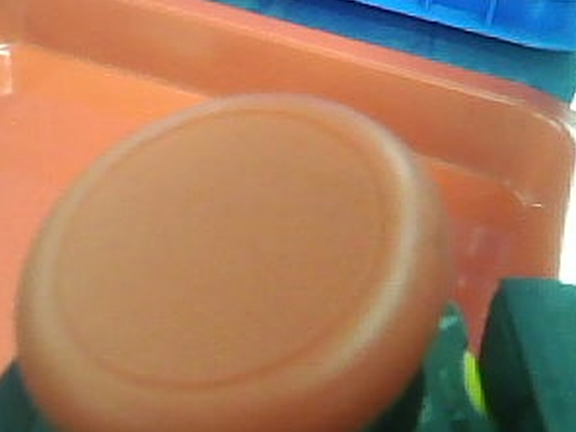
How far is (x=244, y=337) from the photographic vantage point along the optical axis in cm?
7.4

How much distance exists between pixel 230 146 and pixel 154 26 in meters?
0.288

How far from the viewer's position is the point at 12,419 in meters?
0.092

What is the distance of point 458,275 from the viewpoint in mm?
307

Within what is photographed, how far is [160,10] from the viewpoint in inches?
14.22

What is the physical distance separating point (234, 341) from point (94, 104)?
0.298m

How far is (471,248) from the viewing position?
318mm

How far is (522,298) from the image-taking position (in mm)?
107

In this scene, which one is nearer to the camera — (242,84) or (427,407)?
(427,407)

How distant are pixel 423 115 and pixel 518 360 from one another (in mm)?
250

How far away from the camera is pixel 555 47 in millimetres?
413

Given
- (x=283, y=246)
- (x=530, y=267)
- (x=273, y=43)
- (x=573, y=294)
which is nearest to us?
(x=283, y=246)

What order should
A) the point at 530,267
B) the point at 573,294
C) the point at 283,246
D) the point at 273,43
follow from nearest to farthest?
the point at 283,246, the point at 573,294, the point at 530,267, the point at 273,43

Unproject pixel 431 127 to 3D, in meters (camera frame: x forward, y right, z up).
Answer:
(0.345, 0.052, 0.032)

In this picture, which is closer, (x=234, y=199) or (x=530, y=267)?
(x=234, y=199)

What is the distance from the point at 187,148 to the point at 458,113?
26.3 cm

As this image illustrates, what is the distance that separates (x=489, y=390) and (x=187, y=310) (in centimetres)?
4.4

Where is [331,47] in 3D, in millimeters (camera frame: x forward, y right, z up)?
(349, 16, 62)

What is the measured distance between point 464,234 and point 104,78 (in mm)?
151

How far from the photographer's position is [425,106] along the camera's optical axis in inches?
13.49

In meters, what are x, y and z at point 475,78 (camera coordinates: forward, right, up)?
(0.341, 0.068, 0.049)

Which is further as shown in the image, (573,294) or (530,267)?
(530,267)

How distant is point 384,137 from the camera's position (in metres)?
0.086
